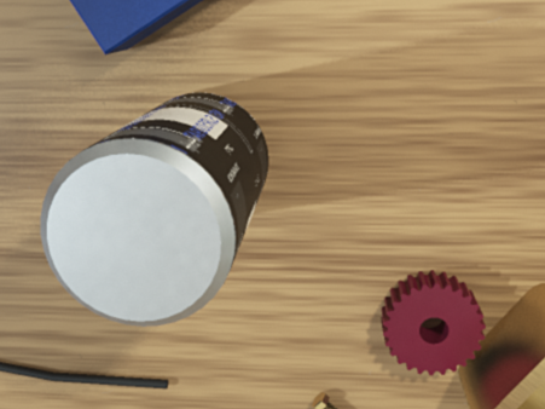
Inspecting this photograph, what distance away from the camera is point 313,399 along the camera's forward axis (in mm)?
373

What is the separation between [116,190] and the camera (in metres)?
0.218

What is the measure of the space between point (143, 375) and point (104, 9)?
20.0 centimetres

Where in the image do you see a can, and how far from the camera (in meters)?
[156,209], 0.218 meters

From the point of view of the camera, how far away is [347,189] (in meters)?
0.336

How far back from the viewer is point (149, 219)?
0.720ft

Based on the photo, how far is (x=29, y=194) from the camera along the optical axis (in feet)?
1.158

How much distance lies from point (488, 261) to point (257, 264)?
0.386 feet

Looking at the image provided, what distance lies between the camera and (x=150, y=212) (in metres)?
0.219

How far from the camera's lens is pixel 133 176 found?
0.216 meters

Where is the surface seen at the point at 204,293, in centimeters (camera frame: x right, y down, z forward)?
(-2.2, 3.0, 22.6)

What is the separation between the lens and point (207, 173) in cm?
21.7

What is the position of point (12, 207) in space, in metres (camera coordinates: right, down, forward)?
(-0.136, 0.001, 0.356)

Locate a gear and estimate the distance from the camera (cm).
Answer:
(438, 339), 34.1 cm
